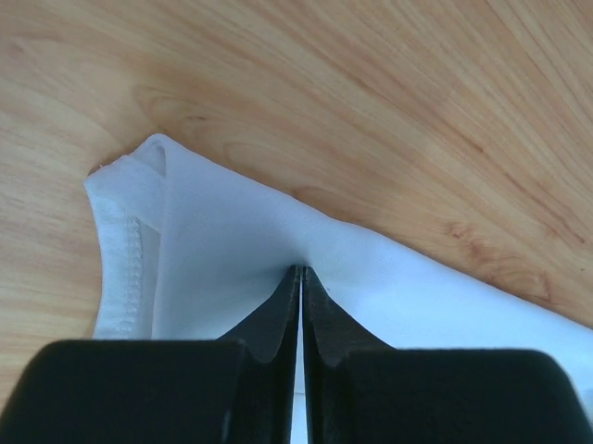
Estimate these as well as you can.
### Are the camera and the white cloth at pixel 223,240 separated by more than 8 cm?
Yes.

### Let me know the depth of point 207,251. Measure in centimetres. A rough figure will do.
About 14 cm.

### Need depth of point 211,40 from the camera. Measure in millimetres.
About 109 mm.

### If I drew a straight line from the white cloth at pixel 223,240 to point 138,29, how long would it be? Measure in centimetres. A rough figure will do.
About 7 cm.

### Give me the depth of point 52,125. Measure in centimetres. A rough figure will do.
About 10 cm.

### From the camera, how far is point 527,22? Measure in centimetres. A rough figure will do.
About 15 cm.

